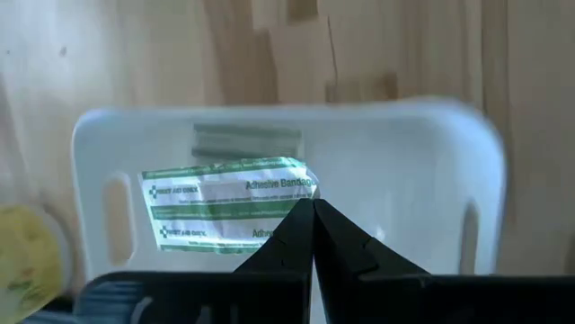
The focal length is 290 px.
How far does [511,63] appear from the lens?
16.0 cm

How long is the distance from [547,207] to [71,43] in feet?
1.204

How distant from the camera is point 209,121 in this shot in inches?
8.59

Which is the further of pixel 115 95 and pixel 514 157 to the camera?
pixel 115 95

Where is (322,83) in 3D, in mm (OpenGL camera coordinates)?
(21, 54, -191)

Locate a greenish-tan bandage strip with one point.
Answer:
(225, 211)

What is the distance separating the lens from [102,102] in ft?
0.805

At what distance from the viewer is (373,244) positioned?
0.071 metres

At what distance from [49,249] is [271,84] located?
26.5 centimetres

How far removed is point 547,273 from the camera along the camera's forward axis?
0.171 m

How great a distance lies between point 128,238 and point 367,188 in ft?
0.707

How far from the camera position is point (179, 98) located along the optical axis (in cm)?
22.3

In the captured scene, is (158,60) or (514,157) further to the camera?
(158,60)

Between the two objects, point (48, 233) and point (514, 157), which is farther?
point (48, 233)

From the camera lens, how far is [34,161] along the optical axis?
28.1 cm

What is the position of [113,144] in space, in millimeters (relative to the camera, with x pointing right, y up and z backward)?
(-152, 18, -249)

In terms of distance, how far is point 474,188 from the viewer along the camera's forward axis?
0.175 m

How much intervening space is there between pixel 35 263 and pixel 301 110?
0.277m
